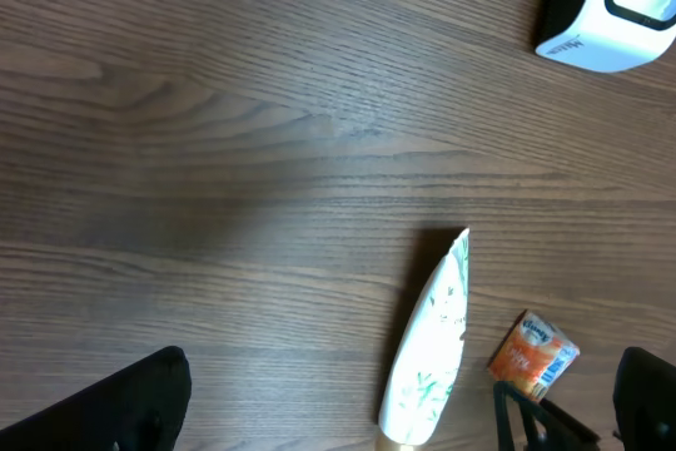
Q1. How far in front of the end effector tip, along its axis, is the packet at 536,355? (Unit: cm) A rough figure will do.
A1. 21

Q2. Give the two-axis move, ignoring depth, that centers the gripper on the white scanner at 606,35. (Unit: cm) A rough figure will do. Positive means right and down.
A2. (15, -7)

Q3. The packet at 536,355 on the left side of the tool? Reply YES or NO.
A3. NO

